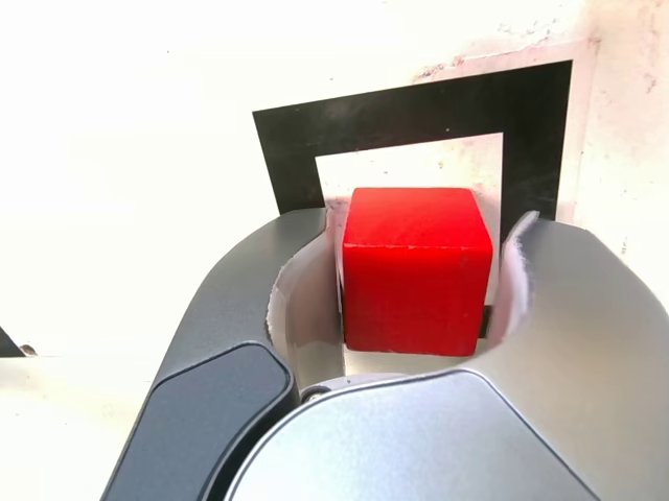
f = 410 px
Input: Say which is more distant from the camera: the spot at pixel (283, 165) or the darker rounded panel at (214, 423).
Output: The spot at pixel (283, 165), I'd say.
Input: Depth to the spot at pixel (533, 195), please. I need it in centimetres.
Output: The spot at pixel (533, 195) sits about 13.8 cm away.
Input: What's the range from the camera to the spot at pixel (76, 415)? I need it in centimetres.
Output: The depth is 25.4 cm.
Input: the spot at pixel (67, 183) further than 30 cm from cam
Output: No.
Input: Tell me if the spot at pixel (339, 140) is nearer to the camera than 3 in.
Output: No.
